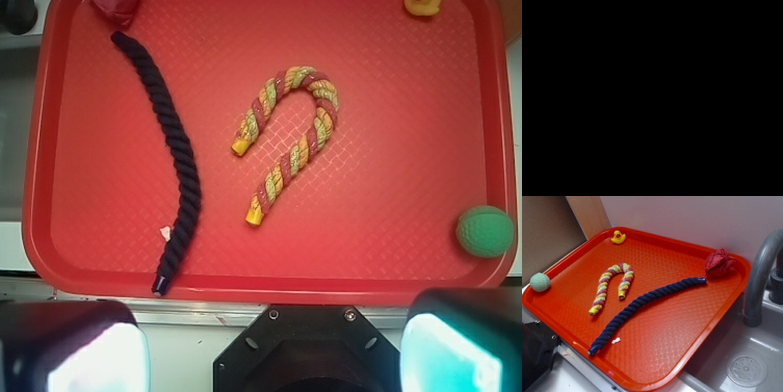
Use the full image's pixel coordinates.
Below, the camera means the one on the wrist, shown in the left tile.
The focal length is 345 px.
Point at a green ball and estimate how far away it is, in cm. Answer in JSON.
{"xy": [485, 231], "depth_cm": 26.4}
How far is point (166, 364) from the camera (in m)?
0.285
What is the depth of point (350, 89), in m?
0.301
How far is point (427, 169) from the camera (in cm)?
29.4
